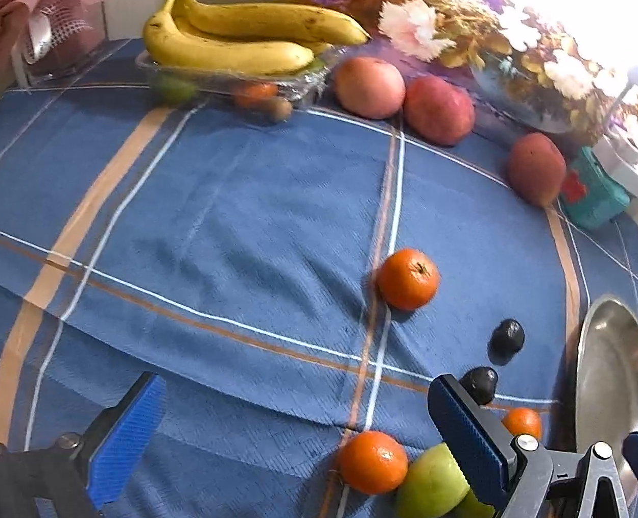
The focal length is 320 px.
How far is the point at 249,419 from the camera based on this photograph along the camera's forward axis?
15.2 centimetres

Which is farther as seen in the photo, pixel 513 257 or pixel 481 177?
pixel 481 177

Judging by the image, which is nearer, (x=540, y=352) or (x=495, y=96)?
(x=540, y=352)

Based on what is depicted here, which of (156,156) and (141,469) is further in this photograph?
(156,156)

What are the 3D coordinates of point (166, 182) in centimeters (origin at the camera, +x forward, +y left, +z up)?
(21.9, 11.7, 6.2)

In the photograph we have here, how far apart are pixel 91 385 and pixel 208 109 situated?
0.260m

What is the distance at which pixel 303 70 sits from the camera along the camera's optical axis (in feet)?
0.776

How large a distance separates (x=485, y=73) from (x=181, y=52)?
1.077 ft

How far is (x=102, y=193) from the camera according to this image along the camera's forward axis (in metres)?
0.204

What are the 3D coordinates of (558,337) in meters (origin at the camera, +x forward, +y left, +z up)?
(0.217, -0.220, -0.065)

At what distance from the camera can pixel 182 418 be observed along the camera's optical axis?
0.144 metres

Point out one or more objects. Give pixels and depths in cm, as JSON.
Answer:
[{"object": "green apple", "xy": [433, 485], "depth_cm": 12.5}]

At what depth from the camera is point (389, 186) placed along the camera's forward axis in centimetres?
25.5

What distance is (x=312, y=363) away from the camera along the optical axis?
175mm

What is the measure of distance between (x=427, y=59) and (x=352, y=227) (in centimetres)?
24.5

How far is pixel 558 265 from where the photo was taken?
0.257m

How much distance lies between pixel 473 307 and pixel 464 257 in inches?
1.69

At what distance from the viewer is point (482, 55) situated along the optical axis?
0.892 feet
